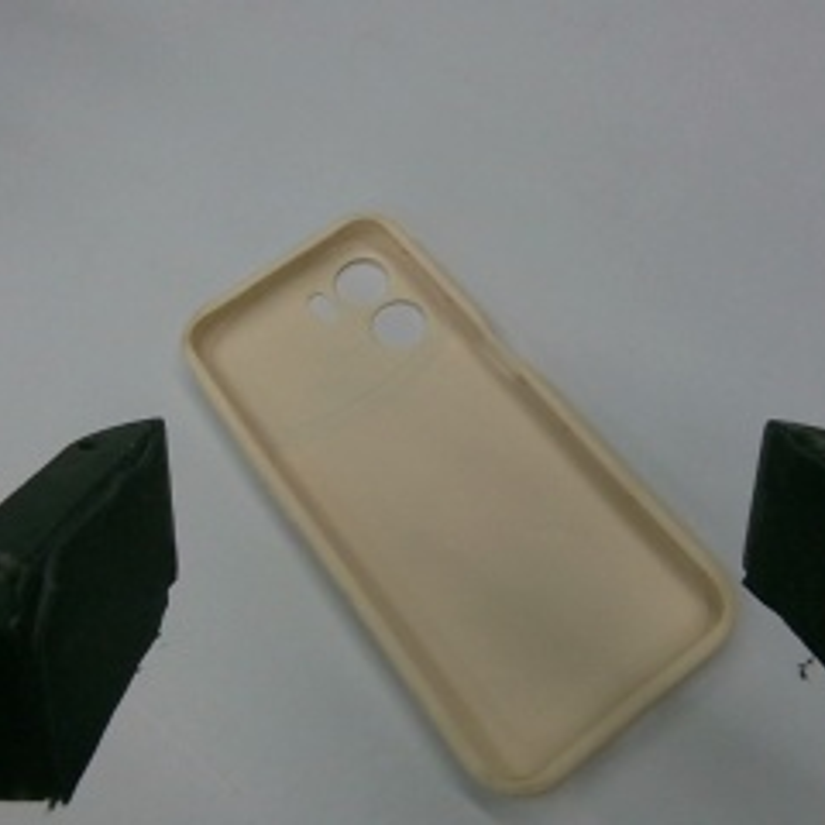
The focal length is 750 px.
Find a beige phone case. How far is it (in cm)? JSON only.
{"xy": [534, 589], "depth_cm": 19.8}
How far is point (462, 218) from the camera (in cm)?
25.5
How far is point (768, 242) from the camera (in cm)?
23.9
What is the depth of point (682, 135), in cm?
26.1
